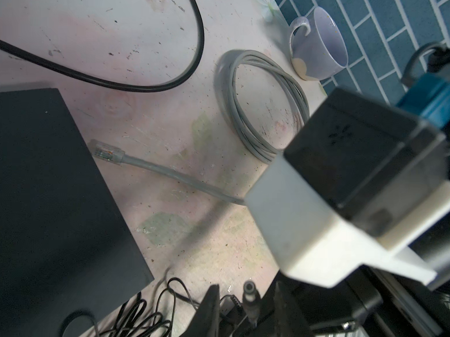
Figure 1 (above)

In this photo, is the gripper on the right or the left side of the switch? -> right
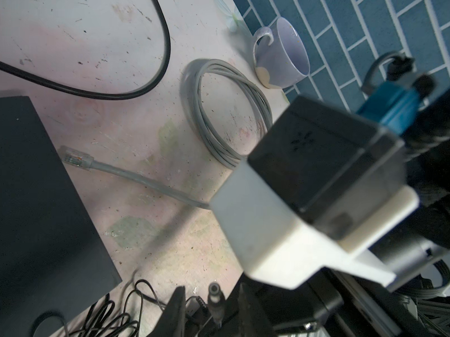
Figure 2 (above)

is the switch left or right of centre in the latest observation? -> left
